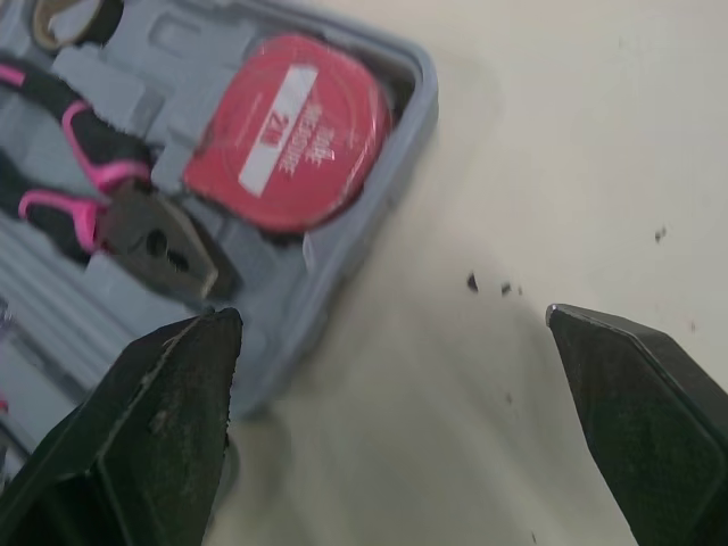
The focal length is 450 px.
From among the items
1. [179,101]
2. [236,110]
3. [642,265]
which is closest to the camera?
[642,265]

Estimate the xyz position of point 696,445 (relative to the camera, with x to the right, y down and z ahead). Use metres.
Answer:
(0.043, 0.022, 0.057)

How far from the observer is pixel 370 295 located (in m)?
0.14

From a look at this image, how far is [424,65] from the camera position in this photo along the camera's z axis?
12.3 cm

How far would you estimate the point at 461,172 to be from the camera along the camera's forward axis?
13.3 centimetres

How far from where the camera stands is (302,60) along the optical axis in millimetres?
132

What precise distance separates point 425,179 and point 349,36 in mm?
49

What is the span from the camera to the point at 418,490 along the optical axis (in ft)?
0.40

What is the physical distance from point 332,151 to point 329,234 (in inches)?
0.90

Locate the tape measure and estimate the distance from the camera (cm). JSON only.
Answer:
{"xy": [290, 131], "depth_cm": 13.0}

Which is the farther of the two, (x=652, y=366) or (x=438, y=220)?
(x=438, y=220)

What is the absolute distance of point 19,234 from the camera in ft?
0.57

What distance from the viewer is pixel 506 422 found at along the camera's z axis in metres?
0.12

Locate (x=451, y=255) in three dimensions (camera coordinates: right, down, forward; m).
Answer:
(0.025, -0.005, 0.130)

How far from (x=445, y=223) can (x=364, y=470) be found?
7.5cm

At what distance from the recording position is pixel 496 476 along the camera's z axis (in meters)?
0.12

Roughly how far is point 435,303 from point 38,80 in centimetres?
18.1

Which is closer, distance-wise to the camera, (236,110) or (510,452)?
(510,452)
